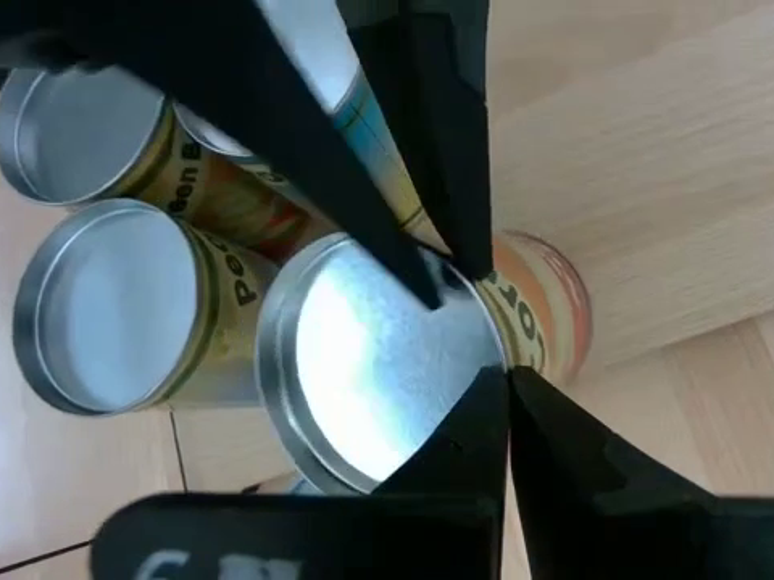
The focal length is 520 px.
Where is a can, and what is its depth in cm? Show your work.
Position in the image: (139, 295)
Edge pixels: (127, 410), (157, 209)
Apparent size = √((157 - 127)² + (410 - 209)²) = 203 px
Physical size ≈ 6.3 cm
Depth = focal length · physical size / apparent size = 520 · 6.3 / 203 = 16.1 cm
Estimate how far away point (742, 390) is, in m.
0.244
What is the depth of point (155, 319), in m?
0.160
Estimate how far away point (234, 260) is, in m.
0.183
